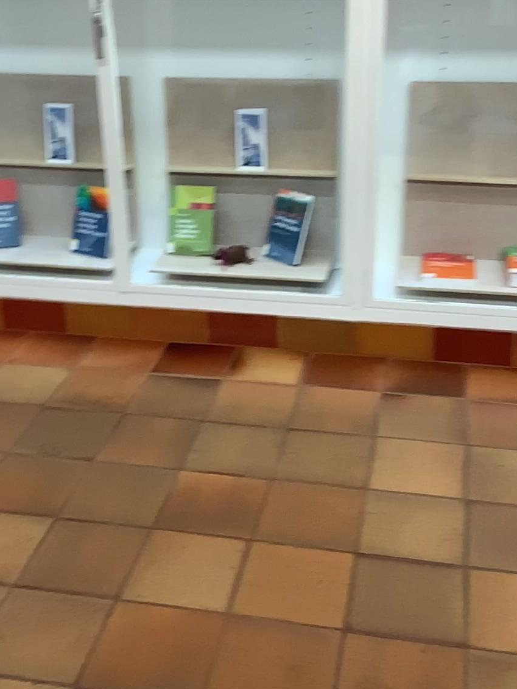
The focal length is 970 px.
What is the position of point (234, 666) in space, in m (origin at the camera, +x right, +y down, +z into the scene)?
(-0.05, 0.64, 1.99)

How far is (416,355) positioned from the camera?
3.14 metres

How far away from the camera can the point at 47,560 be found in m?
2.28

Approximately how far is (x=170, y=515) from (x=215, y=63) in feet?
5.20

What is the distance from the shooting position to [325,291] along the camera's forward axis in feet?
10.6

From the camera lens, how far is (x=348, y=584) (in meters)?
2.20

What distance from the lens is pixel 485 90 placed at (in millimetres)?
3121

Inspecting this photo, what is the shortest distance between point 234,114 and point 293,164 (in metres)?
0.27

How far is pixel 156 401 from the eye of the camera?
294cm

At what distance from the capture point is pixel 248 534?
7.76 ft

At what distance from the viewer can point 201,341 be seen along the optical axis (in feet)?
10.7

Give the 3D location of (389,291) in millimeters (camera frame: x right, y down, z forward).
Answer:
(440, -178, 3268)

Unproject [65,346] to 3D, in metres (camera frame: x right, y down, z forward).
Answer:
(-0.65, 0.01, 3.26)

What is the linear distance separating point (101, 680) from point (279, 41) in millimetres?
2105

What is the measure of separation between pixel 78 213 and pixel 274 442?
109cm

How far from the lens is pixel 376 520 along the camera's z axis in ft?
7.90
